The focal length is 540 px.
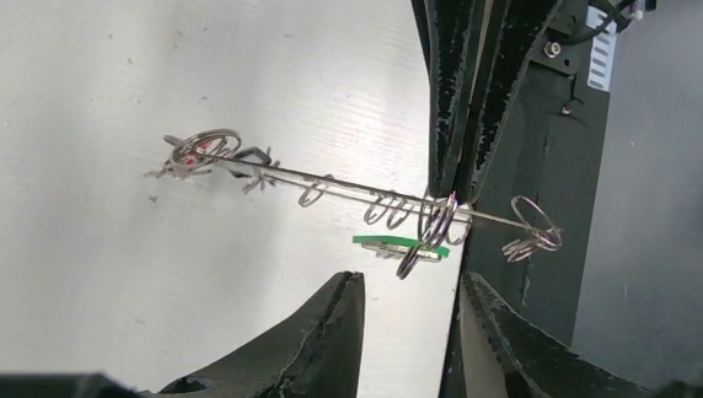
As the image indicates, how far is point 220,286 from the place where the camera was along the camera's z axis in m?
0.370

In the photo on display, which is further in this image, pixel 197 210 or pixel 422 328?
pixel 422 328

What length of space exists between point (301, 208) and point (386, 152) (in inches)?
3.06

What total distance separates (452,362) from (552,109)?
0.238 meters

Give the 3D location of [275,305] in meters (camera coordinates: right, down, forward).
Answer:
(-0.052, 0.075, 0.382)

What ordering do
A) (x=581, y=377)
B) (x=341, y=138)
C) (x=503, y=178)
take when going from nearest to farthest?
(x=581, y=377), (x=341, y=138), (x=503, y=178)

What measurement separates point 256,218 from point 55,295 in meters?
0.126

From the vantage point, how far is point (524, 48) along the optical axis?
0.098 m

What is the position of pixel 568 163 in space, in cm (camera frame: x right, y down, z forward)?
(19.8, -3.2, 46.8)

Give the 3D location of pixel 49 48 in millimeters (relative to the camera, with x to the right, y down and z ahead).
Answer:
(-176, -88, 338)

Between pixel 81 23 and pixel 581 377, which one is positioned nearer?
pixel 581 377

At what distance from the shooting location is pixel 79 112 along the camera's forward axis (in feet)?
1.125

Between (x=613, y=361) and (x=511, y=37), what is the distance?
19.47 inches

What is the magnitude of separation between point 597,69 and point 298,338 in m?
0.477

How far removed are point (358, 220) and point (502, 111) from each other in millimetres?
298

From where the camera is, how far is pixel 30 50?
0.335 meters

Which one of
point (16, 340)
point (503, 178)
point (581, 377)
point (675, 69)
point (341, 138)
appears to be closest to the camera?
point (581, 377)

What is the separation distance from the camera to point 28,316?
334 mm

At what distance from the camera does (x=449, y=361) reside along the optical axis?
1.407ft

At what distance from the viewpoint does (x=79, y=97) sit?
0.343 meters

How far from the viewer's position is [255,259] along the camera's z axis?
37.7cm

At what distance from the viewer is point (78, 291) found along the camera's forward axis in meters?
0.342

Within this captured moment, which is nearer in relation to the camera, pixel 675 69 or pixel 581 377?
pixel 581 377
